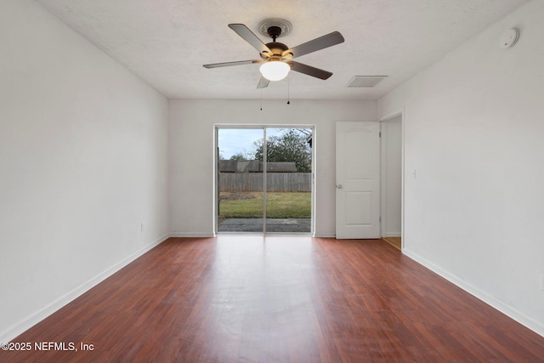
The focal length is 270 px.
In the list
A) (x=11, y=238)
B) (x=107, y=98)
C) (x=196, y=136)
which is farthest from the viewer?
(x=196, y=136)

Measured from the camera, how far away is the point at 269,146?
5273 millimetres

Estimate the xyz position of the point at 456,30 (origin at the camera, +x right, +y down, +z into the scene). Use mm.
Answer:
(1724, -1418, 2574)

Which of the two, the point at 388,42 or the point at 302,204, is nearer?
the point at 388,42

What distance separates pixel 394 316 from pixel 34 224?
2985mm

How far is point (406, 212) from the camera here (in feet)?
13.0

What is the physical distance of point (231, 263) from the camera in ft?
11.7

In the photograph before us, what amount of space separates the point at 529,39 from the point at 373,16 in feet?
3.95

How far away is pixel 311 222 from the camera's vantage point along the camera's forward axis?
17.5ft

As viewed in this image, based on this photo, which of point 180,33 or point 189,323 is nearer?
point 189,323

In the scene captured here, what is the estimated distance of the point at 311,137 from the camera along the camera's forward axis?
5.30 meters

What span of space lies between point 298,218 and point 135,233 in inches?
116

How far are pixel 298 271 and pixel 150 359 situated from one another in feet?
6.25

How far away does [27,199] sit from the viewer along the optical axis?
210cm

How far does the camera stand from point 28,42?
2098mm

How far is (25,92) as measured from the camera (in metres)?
2.07

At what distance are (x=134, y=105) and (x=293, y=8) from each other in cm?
260

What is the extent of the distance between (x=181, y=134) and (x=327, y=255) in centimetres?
330

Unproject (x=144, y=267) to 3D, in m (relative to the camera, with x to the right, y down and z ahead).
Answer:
(-1.60, 1.08, 3.44)

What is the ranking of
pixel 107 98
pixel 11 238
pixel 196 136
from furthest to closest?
pixel 196 136
pixel 107 98
pixel 11 238

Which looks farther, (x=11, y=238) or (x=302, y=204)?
(x=302, y=204)

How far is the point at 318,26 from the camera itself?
2527 mm

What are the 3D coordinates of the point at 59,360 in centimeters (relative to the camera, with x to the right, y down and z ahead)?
(-134, 112, 173)
